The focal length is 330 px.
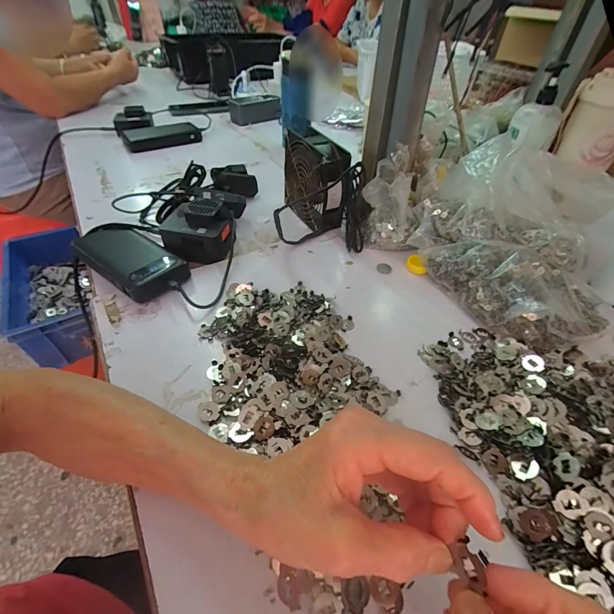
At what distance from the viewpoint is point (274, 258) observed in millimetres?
446

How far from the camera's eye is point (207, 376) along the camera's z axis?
11.96 inches

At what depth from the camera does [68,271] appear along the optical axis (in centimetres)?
79.5

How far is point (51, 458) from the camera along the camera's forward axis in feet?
0.736

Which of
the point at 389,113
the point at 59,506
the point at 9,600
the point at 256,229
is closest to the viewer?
the point at 9,600

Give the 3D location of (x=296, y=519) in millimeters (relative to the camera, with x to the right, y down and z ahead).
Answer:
(-5, 96, 146)

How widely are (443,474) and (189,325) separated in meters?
0.288

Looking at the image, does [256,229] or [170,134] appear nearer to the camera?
[256,229]

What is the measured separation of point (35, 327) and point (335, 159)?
0.594 m

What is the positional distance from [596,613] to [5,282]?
3.024ft

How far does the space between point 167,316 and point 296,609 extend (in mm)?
284

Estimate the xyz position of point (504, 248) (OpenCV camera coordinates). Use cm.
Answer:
(22.8, -6.7, 37.6)

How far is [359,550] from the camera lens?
13.6 centimetres

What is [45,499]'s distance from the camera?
3.078 ft

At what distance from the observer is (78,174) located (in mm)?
804

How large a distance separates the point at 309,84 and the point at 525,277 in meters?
0.582

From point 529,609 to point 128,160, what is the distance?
0.899 m

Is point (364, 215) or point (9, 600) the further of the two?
point (364, 215)

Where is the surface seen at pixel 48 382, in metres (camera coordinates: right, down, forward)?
(-0.188, 0.055, 0.238)

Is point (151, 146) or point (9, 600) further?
point (151, 146)

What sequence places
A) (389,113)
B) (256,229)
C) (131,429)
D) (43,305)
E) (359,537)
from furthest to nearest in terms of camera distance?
(43,305) > (256,229) > (389,113) > (131,429) > (359,537)

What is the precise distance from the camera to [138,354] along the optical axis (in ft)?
1.067

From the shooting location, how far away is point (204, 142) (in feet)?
2.583
